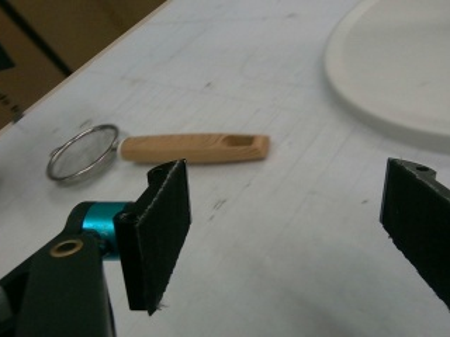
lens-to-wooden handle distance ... 20.3 cm.
